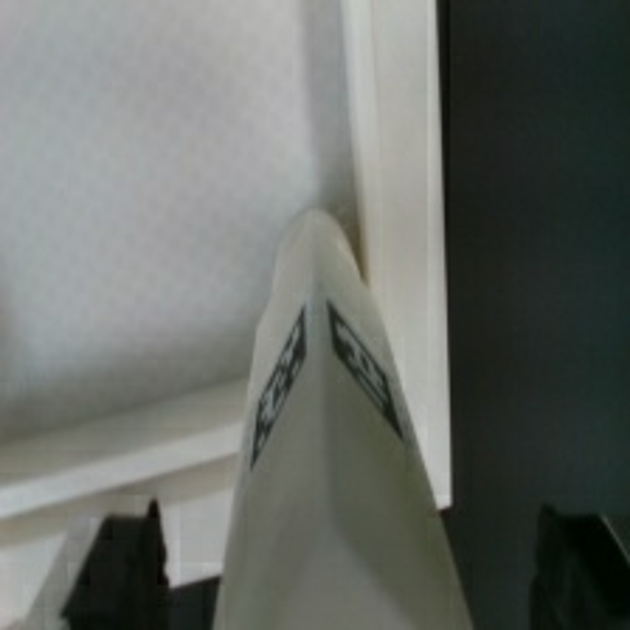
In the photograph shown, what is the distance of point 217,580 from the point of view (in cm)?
20.6

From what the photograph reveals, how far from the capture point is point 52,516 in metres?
0.173

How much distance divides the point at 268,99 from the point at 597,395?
0.534 ft

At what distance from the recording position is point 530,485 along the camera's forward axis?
207mm

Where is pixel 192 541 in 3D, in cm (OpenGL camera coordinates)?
(-4.9, -5.1, -17.4)

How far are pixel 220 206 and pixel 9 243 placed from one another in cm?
8.2

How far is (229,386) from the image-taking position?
185 mm

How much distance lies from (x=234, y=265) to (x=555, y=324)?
13.8 centimetres

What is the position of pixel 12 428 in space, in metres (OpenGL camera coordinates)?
(-0.129, -0.028, -0.186)

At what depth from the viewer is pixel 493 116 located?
17.7 centimetres

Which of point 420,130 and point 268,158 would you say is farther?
point 268,158

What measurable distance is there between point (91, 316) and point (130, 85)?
0.181ft

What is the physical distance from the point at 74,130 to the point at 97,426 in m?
0.067

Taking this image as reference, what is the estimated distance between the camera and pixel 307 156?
174 millimetres

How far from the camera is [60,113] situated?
166 millimetres

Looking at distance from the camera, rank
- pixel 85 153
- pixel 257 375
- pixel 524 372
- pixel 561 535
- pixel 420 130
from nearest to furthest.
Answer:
pixel 561 535 → pixel 257 375 → pixel 420 130 → pixel 85 153 → pixel 524 372

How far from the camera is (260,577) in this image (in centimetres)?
6.8

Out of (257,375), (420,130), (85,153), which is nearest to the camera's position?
(257,375)

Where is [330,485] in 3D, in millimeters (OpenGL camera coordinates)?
(2, -14, -62)

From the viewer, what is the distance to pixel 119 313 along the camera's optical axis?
7.12 inches

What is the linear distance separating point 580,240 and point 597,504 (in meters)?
0.076

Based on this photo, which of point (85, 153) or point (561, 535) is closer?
point (561, 535)
